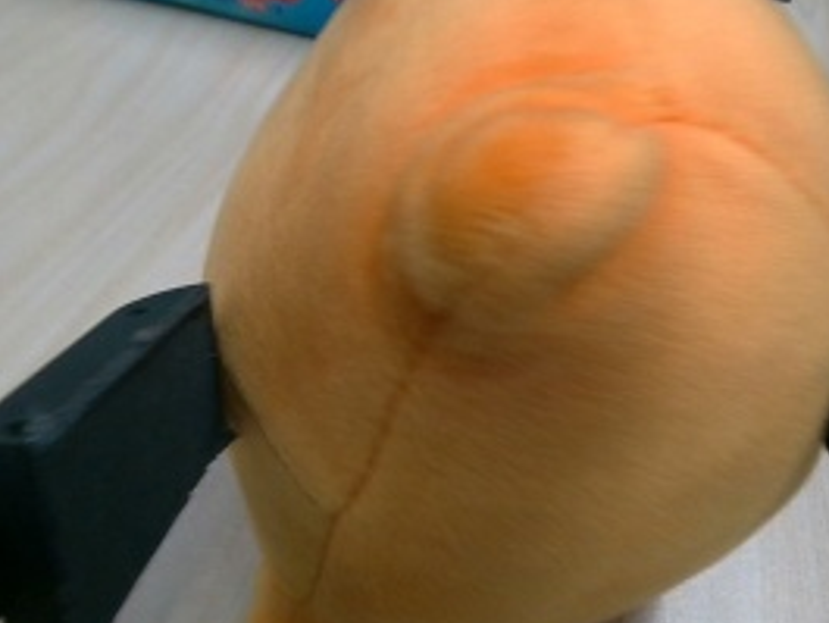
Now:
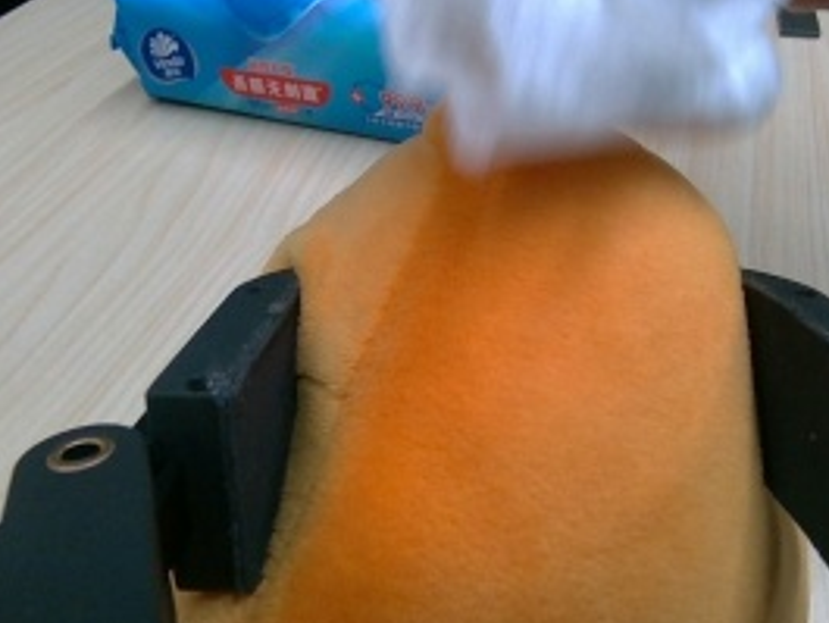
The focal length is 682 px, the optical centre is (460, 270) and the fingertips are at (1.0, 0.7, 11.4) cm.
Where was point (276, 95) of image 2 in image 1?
out of view
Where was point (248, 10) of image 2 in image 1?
out of view
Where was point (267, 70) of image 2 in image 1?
out of view
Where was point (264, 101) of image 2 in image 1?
out of view
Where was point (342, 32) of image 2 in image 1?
out of view
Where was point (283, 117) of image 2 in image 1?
[247, 15]
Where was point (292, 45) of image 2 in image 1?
out of view
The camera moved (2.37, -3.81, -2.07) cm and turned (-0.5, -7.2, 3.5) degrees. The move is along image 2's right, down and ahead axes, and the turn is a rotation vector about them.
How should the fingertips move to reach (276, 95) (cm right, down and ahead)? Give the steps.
In image 1: out of view, so can't triangulate
Depth by eye ≈ 32.8 cm
Right of the camera = (x − centre x) × depth / focal length = (276 − 460) × 32.8 / 682 = -8.8 cm
Down from the camera = (y − centre y) × depth / focal length = (95 − 270) × 32.8 / 682 = -8.4 cm
Offset = (right, down, depth) − fingertips = (-8.8, -8.4, 32.8) − (1.0, 0.7, 11.4) = (-9.8, -9.1, 21.4) cm
Would closing now pinch that exact spot? no
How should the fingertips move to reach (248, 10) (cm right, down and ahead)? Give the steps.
In image 1: out of view, so can't triangulate
Depth by eye ≈ 30.8 cm
Right of the camera = (x − centre x) × depth / focal length = (248 − 460) × 30.8 / 682 = -9.6 cm
Down from the camera = (y − centre y) × depth / focal length = (10 − 270) × 30.8 / 682 = -11.7 cm
Offset = (right, down, depth) − fingertips = (-9.6, -11.7, 30.8) − (1.0, 0.7, 11.4) = (-10.6, -12.4, 19.4) cm
Would closing now pinch that exact spot? no
